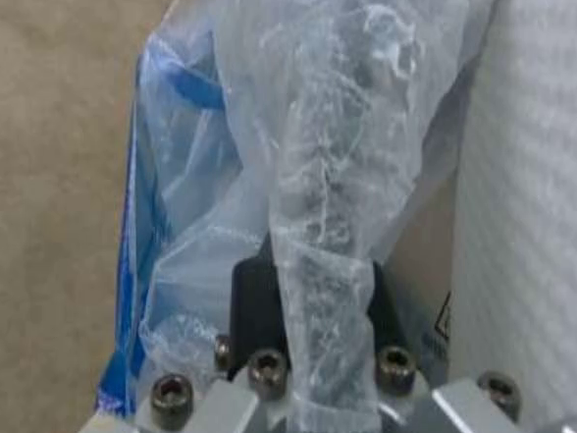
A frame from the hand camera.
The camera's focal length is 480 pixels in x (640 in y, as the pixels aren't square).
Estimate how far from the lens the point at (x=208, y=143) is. I'd estimate 18.2 cm.
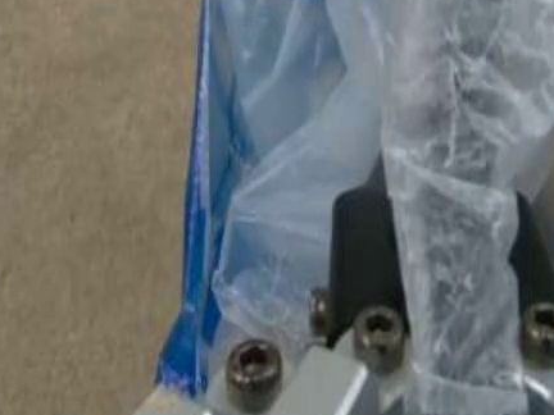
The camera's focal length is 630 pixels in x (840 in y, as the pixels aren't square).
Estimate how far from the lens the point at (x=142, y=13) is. I'd estimate 50.9 cm.
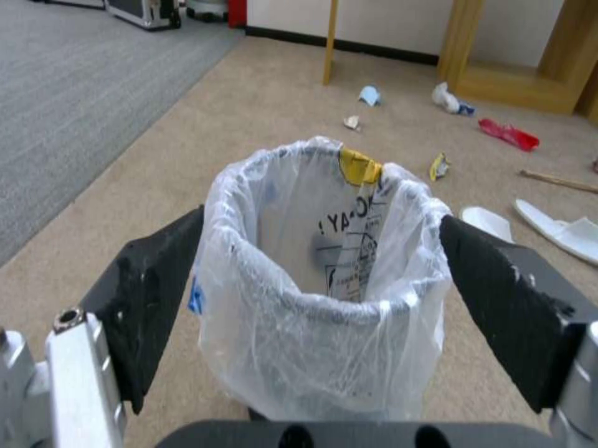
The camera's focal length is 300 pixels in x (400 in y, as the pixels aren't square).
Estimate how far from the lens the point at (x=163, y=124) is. I'd estimate 103.8 cm.
